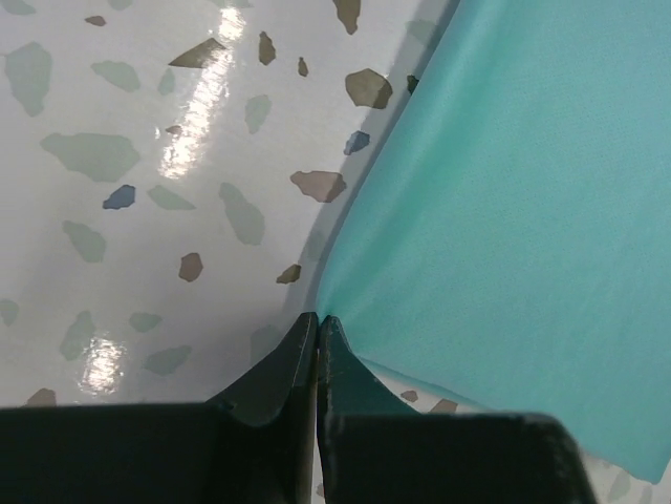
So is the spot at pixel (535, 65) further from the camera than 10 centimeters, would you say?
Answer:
Yes.
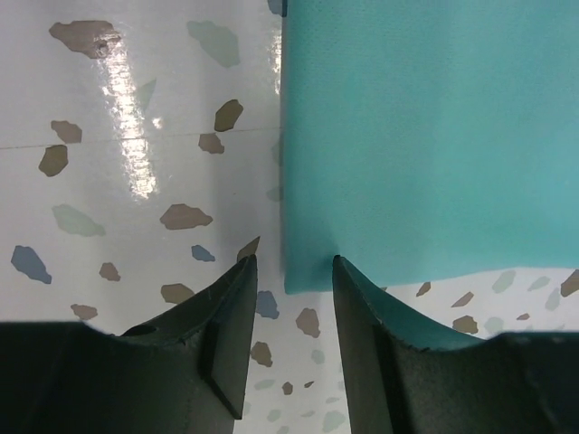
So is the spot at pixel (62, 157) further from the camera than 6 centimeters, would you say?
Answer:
Yes.
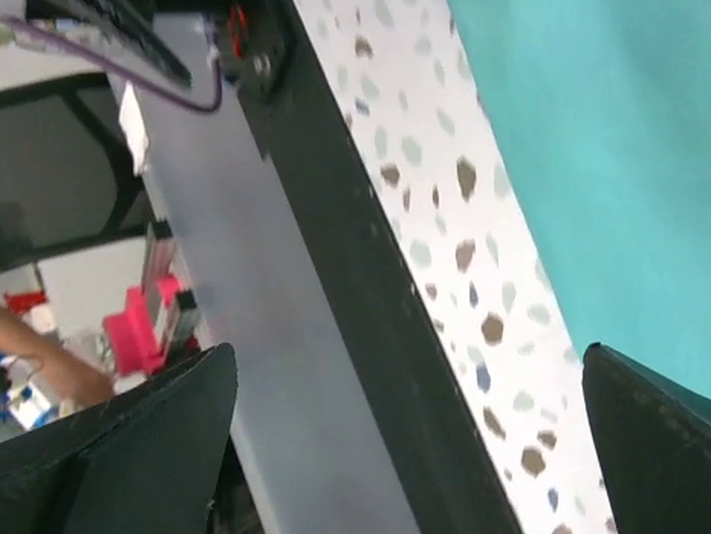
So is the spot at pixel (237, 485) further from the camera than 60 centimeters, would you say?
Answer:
Yes.
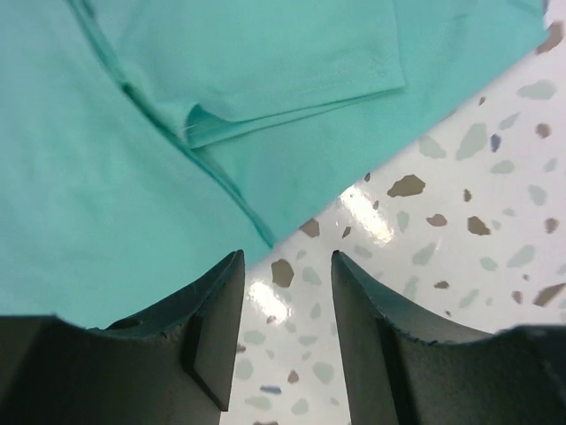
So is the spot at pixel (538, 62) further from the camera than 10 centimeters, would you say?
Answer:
Yes.
